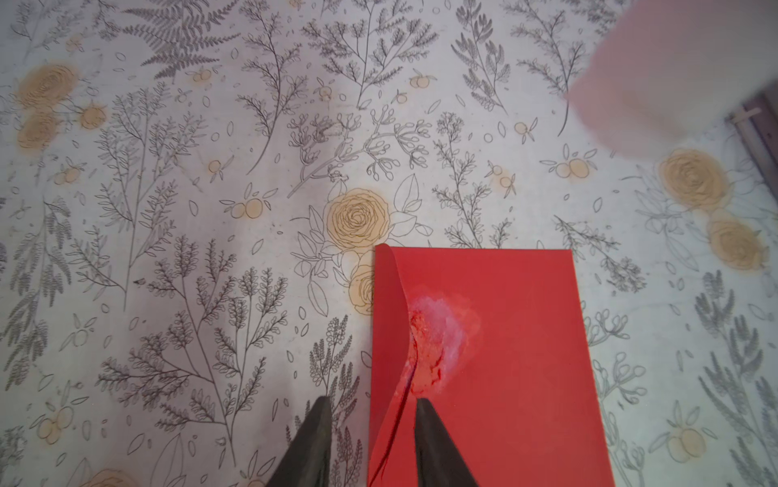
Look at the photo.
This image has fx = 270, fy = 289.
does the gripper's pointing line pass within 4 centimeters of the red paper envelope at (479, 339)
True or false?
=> False.
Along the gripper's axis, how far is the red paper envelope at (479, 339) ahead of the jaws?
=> Approximately 4.1 centimeters.
